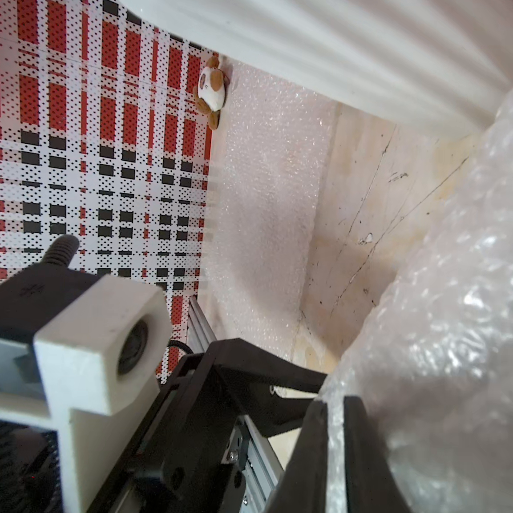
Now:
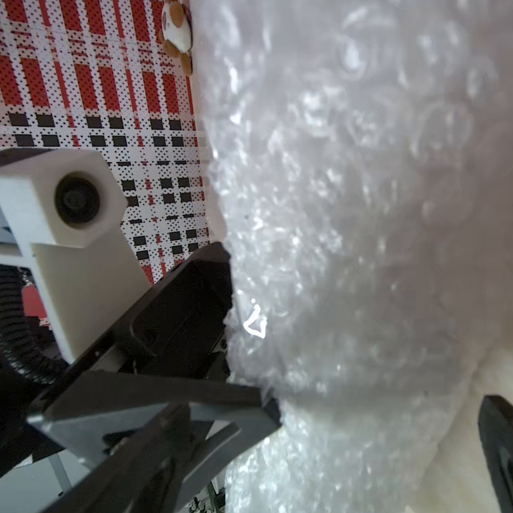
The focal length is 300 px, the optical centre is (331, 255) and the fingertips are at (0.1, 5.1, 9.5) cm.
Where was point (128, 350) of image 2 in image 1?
[146, 491]
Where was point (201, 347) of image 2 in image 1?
[214, 458]
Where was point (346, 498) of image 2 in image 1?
out of view
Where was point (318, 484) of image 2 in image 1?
out of view
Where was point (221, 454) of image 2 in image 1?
out of view
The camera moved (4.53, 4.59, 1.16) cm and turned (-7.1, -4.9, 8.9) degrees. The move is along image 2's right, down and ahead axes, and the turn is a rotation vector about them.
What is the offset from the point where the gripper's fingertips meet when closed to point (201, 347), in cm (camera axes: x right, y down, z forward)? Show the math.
In image 1: (214, 458)
Lens distortion: small
With the camera's turn undone = (214, 458) rotated by (7.1, 4.9, -8.9) degrees = (276, 416)
Shift in x = 276 − 201 = 75 px
Pixels from centre = 276 − 331 = -55 px
Depth = (focal length × move right − pixels from centre × move ahead) ÷ shift = (300 × 4.53 − (-55) × 1.16) ÷ 75 = (1359 − (-63.8)) ÷ 75 = 1422.8 ÷ 75 = 19.0 cm
Right of the camera ≈ -8.2 cm
Down from the camera ≈ 5.5 cm
Offset = (right, down, depth) − fingertips = (-8.2, 5.5, 19.0) − (0.1, 5.1, 9.5) = (-8.3, 0.4, 9.5) cm
Between the fingers? no
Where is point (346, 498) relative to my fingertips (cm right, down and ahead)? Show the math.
In image 1: out of view, so can't triangulate
Depth ≈ 11.3 cm
Right of the camera ≈ 0.6 cm
Down from the camera ≈ 8.6 cm
Offset = (right, down, depth) − fingertips = (0.6, 8.6, 11.3) − (0.1, 5.1, 9.5) = (0.5, 3.5, 1.8) cm
Between the fingers? no
